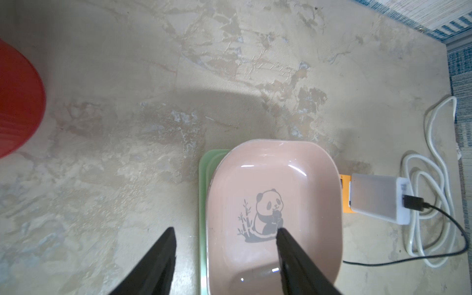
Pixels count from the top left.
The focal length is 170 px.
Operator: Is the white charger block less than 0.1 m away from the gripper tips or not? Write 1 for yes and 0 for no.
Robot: 0
